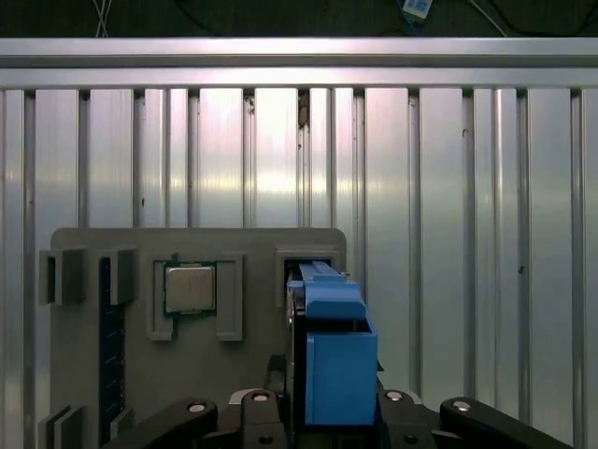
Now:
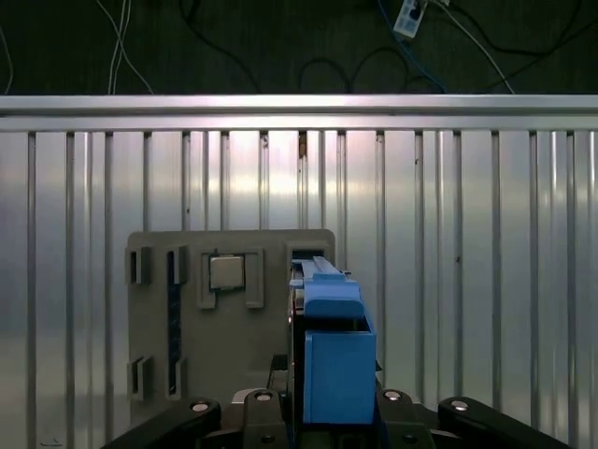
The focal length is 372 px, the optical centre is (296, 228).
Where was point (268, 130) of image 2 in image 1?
[255, 88]
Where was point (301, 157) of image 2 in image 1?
[301, 127]
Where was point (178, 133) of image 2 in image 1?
[128, 92]
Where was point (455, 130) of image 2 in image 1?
[519, 88]
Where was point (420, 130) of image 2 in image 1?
[470, 88]
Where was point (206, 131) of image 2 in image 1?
[167, 89]
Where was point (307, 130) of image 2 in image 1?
[311, 88]
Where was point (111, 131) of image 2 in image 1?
[33, 89]
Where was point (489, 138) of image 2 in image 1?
[567, 100]
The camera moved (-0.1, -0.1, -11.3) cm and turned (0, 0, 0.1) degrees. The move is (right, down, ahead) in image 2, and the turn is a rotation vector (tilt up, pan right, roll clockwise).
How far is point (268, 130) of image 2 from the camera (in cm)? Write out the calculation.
Same point in image 1: (255, 88)
Lens distortion: small
Without the rotation = (255, 88) rotated by (0, 0, -0.1) degrees = (255, 88)
Parallax in y = 88 − 130 = -42 px
Pixels from centre = 88 − 228 = -140 px
Depth = (focal length × move down − pixels from centre × move ahead) ÷ parallax = (372 × (-0.1) − (-140) × (-11.3)) ÷ (-42) = (-37.2 − 1582) ÷ (-42) = -1619.2 ÷ (-42) = 38.6 cm
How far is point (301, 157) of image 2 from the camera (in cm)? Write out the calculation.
Same point in image 1: (301, 127)
Lens distortion: small
Without the rotation = (301, 127) rotated by (0, 0, -0.1) degrees = (301, 127)
Parallax in y = 127 − 157 = -30 px
Pixels from centre = 127 − 228 = -101 px
Depth = (focal length × move down − pixels from centre × move ahead) ÷ parallax = (372 × (-0.1) − (-101) × (-11.3)) ÷ (-30) = (-37.2 − 1141.3) ÷ (-30) = -1178.5 ÷ (-30) = 39.3 cm
